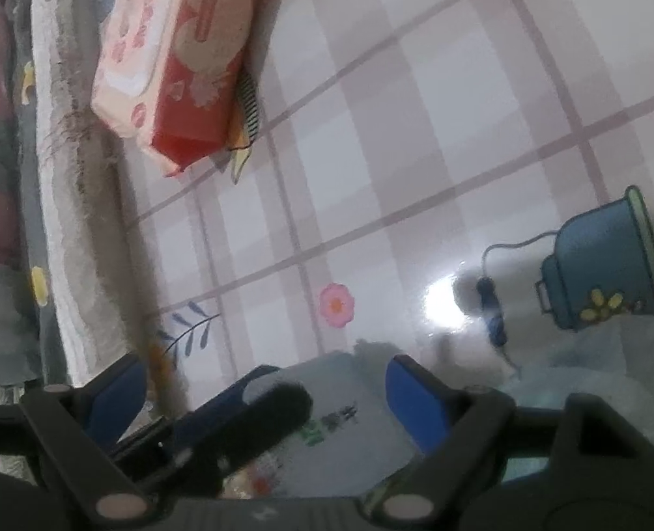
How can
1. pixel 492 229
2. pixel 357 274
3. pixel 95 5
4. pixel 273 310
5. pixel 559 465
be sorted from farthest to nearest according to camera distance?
pixel 95 5 → pixel 273 310 → pixel 357 274 → pixel 492 229 → pixel 559 465

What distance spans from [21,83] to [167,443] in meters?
0.557

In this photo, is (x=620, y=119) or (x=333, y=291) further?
(x=333, y=291)

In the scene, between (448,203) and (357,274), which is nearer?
(448,203)

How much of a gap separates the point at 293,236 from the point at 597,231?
0.150m

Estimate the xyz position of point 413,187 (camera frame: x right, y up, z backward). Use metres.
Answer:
(0.037, 0.032, -0.198)

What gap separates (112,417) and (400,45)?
0.180 m

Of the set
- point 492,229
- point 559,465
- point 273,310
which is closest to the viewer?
point 559,465

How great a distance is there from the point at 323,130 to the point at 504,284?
113 millimetres

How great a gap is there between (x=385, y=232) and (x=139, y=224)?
0.221 metres

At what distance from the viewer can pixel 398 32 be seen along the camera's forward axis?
0.192 meters

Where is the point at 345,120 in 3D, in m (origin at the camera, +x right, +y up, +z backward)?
(0.010, 0.068, -0.219)

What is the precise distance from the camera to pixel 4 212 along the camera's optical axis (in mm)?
558

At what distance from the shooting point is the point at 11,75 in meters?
0.591

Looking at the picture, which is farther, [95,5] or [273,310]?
[95,5]

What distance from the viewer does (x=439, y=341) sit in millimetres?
196

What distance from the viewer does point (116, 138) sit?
367 mm

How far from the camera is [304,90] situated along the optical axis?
9.20 inches

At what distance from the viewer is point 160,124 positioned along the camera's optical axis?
0.246m

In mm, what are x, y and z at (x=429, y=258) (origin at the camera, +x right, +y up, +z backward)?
(42, 3, -196)

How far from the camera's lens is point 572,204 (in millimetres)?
153

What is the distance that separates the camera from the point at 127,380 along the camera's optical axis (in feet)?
0.371

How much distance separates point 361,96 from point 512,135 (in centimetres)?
7.6
